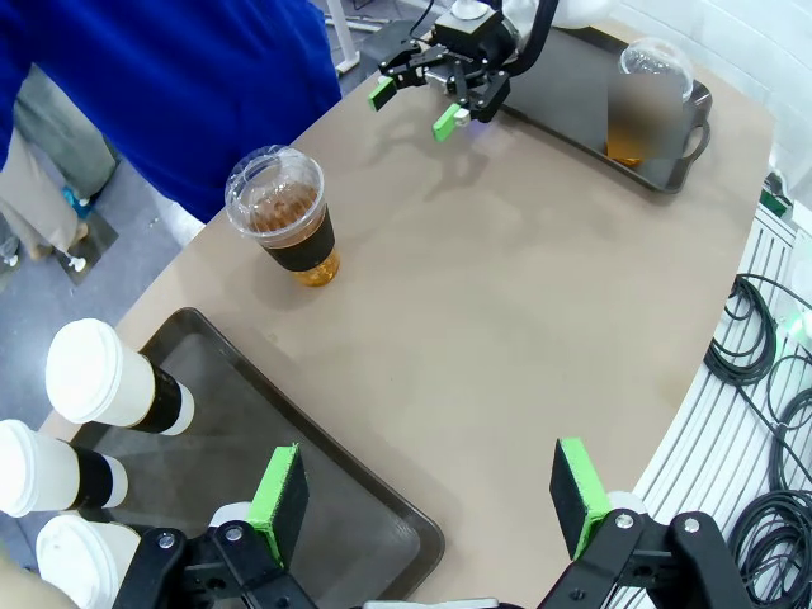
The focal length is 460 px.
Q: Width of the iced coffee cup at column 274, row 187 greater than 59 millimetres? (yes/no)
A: yes
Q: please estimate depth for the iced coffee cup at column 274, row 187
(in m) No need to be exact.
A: 0.38 metres or so.
